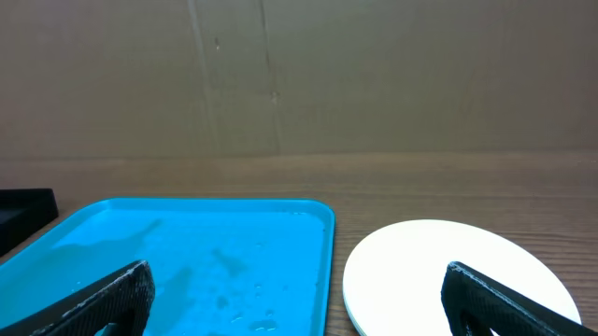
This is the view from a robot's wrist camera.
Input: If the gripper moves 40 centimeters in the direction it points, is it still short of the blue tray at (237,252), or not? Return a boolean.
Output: false
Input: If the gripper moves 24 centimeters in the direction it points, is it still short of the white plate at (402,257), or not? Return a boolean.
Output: false
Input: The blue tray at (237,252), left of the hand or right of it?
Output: left
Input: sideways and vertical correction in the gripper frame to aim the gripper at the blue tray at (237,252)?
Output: left 7.4 centimeters, down 18.3 centimeters
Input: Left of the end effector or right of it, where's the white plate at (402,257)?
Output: right
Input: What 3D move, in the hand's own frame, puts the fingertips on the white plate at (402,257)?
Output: right 11.5 centimeters, down 15.6 centimeters, forward 18.9 centimeters
